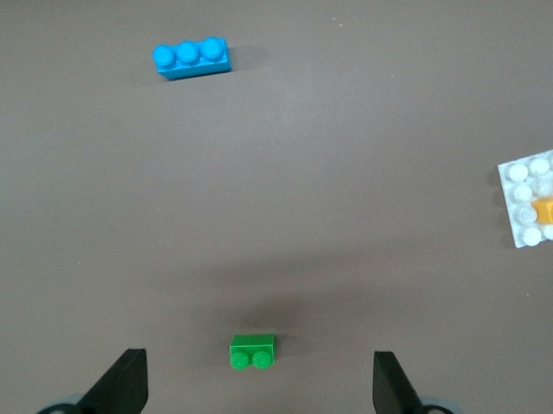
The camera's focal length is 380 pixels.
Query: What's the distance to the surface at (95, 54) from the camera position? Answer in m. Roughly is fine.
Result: 0.55
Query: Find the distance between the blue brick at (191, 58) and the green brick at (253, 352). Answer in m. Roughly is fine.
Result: 0.41
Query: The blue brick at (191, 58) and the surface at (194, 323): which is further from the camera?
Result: surface at (194, 323)
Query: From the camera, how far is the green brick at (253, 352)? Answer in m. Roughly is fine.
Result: 0.54
